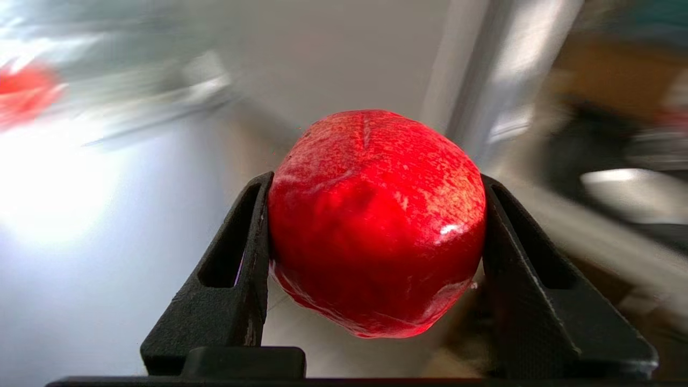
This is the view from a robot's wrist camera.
(1) From this vantage point, how far off is the spot at (39,106)?
Solution: 42.8 centimetres
